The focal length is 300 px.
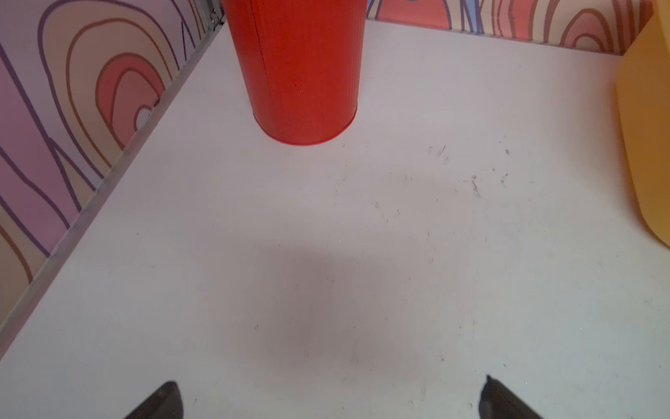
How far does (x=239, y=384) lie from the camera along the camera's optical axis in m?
0.187

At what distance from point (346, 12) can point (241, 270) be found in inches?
7.21

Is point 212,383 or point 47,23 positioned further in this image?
point 47,23

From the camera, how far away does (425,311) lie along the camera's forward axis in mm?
211

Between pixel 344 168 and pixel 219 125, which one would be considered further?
pixel 219 125

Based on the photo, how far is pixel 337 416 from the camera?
0.584 ft

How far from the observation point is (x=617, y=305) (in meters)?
0.214

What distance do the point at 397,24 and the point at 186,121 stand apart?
0.271 m

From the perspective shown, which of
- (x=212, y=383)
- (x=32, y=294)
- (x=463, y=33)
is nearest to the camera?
(x=212, y=383)

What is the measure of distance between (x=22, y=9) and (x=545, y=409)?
1.462 feet

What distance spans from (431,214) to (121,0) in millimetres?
359

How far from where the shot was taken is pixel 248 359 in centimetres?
19.4

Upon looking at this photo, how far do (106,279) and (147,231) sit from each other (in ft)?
0.145

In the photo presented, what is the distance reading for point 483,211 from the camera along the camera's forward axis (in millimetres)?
252

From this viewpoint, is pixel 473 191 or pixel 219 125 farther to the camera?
pixel 219 125

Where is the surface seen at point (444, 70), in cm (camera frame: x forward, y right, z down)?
(34.1, 11.8, -13.9)

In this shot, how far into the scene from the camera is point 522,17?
37.7 centimetres

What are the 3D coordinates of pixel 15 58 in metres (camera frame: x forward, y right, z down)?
(0.225, -0.239, -0.105)

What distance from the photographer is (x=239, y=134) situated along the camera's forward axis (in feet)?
0.973

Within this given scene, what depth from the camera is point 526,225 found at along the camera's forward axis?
24.6 centimetres

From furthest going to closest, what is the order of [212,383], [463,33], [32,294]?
[463,33] > [32,294] > [212,383]

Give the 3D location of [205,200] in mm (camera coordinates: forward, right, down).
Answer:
(258, -111, -6)

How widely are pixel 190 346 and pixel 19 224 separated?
6.90 inches
